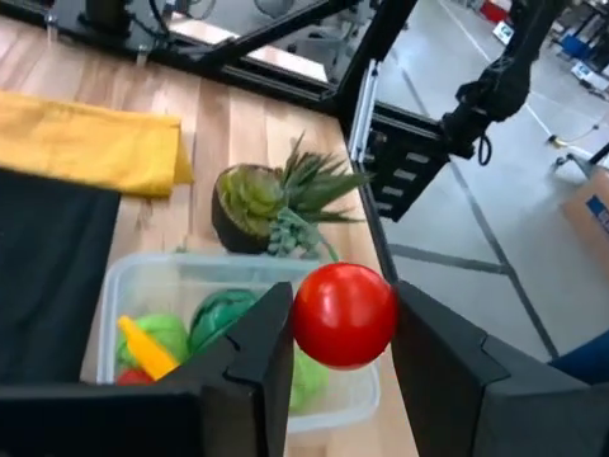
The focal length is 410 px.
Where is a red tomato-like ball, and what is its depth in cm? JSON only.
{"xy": [347, 304], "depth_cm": 8.9}
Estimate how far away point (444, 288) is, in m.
1.888
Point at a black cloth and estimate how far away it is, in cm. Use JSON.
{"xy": [8, 230], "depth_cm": 32.4}
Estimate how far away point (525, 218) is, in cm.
271.3
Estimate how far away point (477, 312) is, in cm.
188.1
